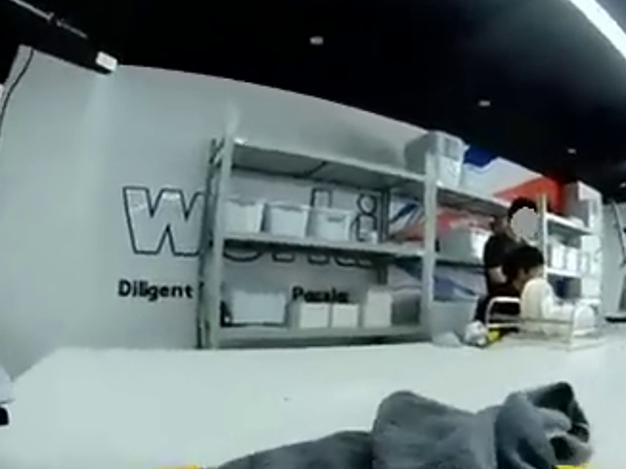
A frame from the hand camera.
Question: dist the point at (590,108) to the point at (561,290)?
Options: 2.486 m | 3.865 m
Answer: 2.486 m

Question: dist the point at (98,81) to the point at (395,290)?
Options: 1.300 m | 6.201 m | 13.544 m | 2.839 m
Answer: 2.839 m

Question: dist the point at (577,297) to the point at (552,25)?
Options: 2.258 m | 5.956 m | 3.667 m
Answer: 3.667 m

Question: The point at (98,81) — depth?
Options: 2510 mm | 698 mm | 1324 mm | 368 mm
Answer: 2510 mm

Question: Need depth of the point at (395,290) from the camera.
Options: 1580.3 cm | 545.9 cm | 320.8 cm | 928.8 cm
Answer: 320.8 cm

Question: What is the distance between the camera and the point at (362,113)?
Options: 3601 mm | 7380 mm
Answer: 3601 mm

